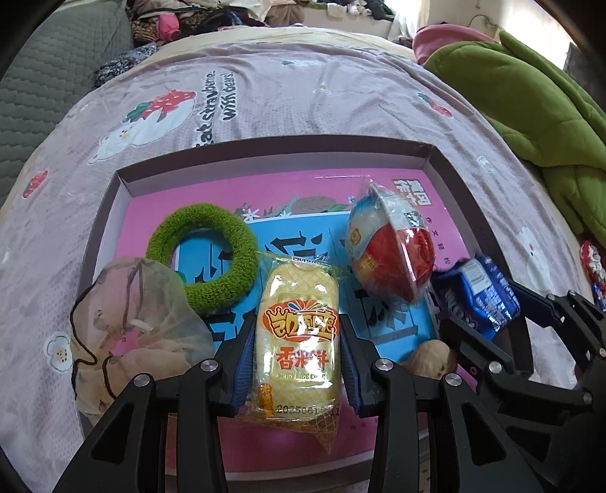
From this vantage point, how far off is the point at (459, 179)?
0.165 m
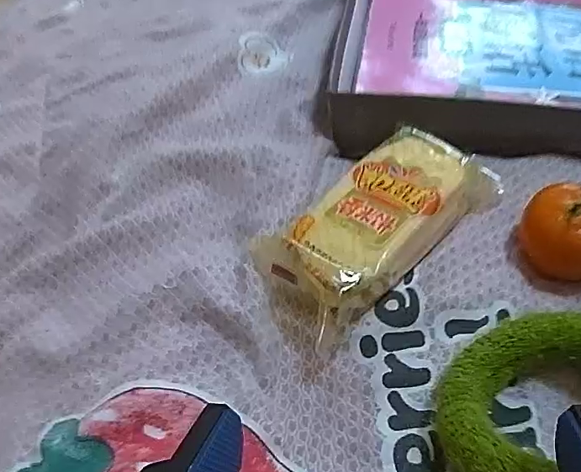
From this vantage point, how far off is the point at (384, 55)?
0.287 m
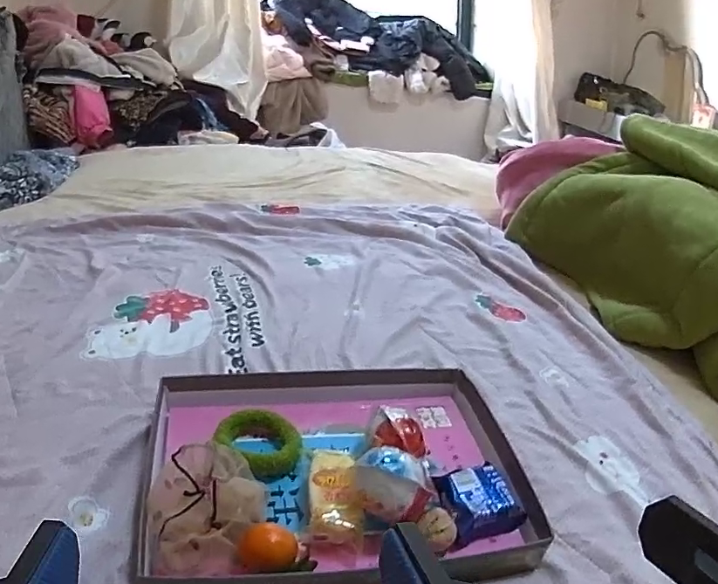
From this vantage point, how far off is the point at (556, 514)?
0.413 m
